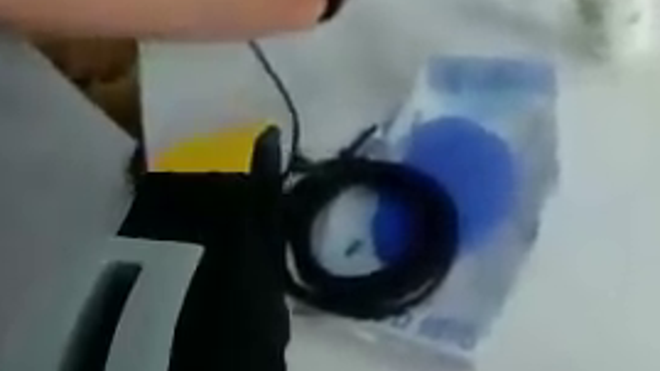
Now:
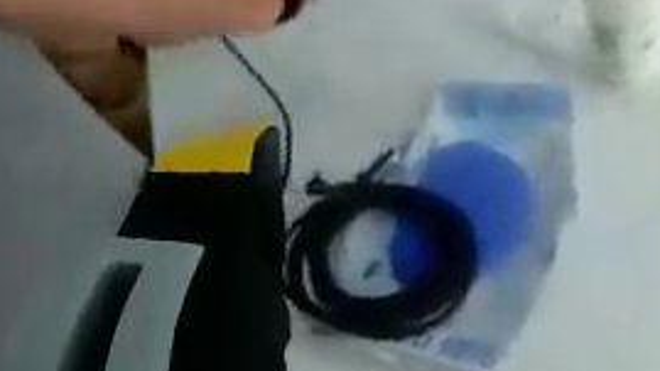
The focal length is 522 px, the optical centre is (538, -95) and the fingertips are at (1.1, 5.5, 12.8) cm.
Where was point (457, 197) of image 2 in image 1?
[440, 173]
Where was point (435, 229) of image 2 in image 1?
[417, 206]
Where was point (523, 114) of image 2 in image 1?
[509, 88]
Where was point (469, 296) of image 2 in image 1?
[450, 273]
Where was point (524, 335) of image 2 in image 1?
[505, 313]
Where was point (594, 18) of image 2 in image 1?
out of view
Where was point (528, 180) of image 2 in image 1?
[512, 155]
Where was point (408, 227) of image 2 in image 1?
[390, 204]
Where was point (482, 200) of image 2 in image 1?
[465, 175]
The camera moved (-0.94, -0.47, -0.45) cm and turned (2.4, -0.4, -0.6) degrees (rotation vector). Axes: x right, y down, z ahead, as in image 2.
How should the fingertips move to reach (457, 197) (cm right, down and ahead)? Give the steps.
Same point in image 1: (440, 173)
Lens distortion: too large to triangulate
Depth ≈ 26.8 cm
Right of the camera ≈ -4.8 cm
Down from the camera ≈ 17.1 cm
Offset = (right, down, depth) − fingertips = (-4.8, 17.1, 26.8) − (1.1, 5.5, 12.8) = (-5.9, 11.6, 14.0) cm
If I closed now, would that point be between the fingertips? no
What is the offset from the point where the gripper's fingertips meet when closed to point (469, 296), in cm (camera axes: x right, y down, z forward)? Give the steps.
Same point in image 1: (450, 273)
Lens distortion: too large to triangulate
Depth ≈ 20.5 cm
Right of the camera ≈ -3.4 cm
Down from the camera ≈ 19.5 cm
Offset = (right, down, depth) − fingertips = (-3.4, 19.5, 20.5) − (1.1, 5.5, 12.8) = (-4.5, 14.0, 7.7) cm
If I closed now, would that point be between the fingertips? no
